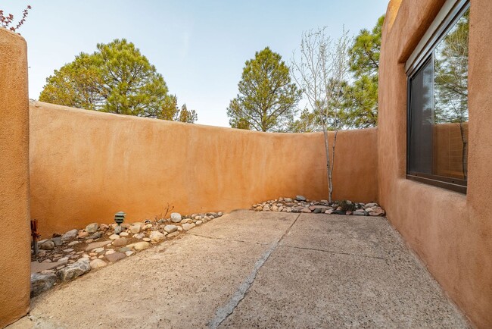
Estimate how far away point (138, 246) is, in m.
2.182
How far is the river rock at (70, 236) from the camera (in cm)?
228.6
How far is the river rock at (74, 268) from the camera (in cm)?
163.3
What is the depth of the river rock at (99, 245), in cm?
219.5
